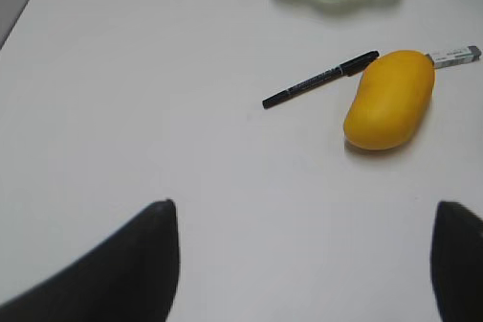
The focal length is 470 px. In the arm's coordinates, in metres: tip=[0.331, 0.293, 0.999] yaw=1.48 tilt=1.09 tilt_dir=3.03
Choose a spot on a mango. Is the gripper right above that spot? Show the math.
Mango: at (390, 99)
Where the gripper would land: below the image
Offset right in the image ≈ 0.085 m
Offset up in the image ≈ 0.215 m
Image right, in the arm's axes = (cos(yaw), sin(yaw)) = (cos(1.48), sin(1.48)) = (0.091, 0.996)
Image up, in the arm's axes = (-sin(yaw), cos(yaw)) = (-0.996, 0.091)
Move = offset right × image right + offset up × image up = 0.085 × (0.091, 0.996) + 0.215 × (-0.996, 0.091) = (-0.206, 0.104) m
Goal = tip + move = (0.331, 0.293) + (-0.206, 0.104) = (0.125, 0.397) m
Distance to move = √((-0.206)² + 0.104²) = 0.231 m
Lined up (within 0.02 m)? 0.231 ≥ 0.02, so no
